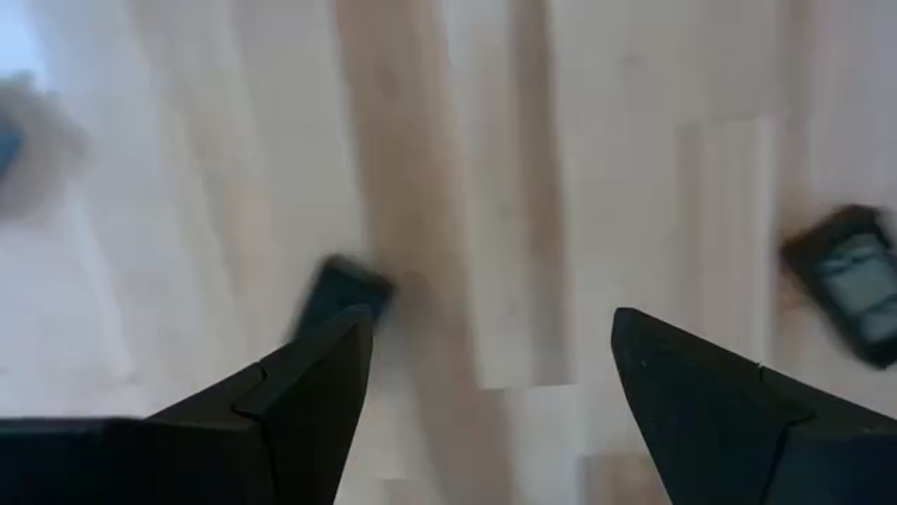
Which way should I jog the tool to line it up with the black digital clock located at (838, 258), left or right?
right

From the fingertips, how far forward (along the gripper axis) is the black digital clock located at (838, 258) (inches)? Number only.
2.9

